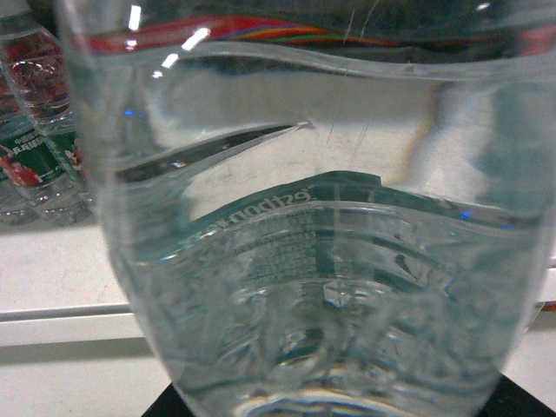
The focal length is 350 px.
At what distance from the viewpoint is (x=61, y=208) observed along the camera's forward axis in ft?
1.237

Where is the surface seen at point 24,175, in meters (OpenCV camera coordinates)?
(-0.255, -0.042, 0.337)

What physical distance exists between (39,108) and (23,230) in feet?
0.598

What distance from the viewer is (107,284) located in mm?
328

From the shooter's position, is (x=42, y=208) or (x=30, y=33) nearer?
(x=30, y=33)

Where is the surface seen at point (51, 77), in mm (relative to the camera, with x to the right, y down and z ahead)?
(-193, -116, 285)

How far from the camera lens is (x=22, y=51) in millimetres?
276

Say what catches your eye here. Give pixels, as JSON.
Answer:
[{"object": "water bottle", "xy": [313, 261]}]

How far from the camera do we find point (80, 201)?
0.383 meters

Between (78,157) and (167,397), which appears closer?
(167,397)

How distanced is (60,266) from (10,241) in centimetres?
9.5

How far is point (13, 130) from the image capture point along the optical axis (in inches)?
12.27

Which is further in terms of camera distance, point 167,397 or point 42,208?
point 42,208

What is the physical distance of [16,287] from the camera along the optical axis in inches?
13.40

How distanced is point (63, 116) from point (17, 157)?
71 millimetres

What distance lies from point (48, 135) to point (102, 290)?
15.0cm

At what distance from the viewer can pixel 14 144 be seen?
0.318 m

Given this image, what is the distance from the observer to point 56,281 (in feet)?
1.113
